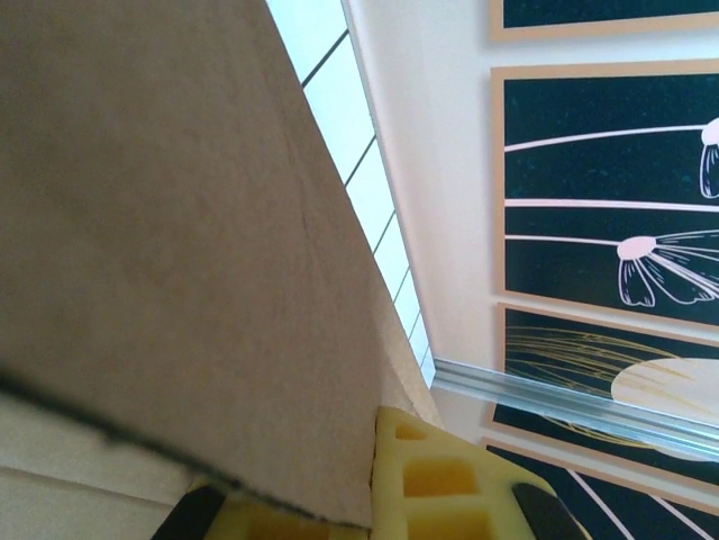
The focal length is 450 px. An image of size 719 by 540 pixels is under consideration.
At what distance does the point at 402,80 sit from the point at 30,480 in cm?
39.1

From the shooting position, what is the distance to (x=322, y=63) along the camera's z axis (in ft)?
1.079

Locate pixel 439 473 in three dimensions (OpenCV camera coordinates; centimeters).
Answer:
(1.3, 3.2, 7.2)

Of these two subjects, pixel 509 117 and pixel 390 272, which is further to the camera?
pixel 390 272

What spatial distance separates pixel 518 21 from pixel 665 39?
0.102 metres

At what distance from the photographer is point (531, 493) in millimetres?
62

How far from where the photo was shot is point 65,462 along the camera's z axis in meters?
0.193

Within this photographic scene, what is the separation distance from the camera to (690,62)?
316 millimetres

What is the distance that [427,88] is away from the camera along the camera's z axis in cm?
40.9

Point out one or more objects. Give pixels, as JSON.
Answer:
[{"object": "cardboard panel", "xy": [169, 246]}]

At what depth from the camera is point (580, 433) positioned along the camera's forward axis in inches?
29.05

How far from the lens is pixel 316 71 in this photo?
1.061ft

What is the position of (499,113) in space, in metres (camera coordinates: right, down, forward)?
(0.130, -0.145, 0.404)

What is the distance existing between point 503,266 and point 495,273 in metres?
0.021

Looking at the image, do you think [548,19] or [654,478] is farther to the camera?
[654,478]

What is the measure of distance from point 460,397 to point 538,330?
24.2cm

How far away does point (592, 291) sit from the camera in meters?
0.542

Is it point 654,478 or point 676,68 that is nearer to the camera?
point 676,68
